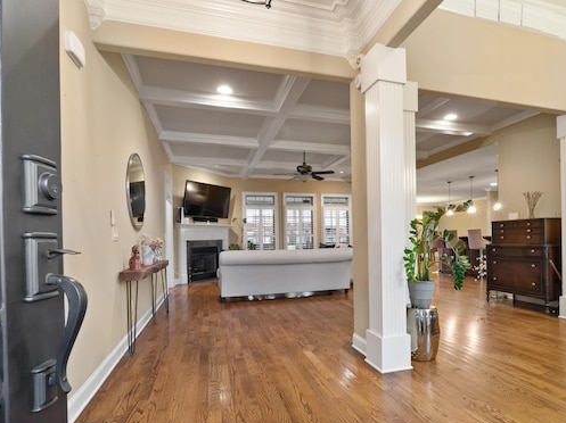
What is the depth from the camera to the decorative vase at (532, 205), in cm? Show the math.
Edges: (532, 191), (532, 218)
True span across the view ≈ 37.7 cm
Apparent span = 218 - 191 = 27 px
Focal length ≈ 310 px
Distance = focal length × true span / apparent span = 310 × 37.7 / 27 = 432.9 cm
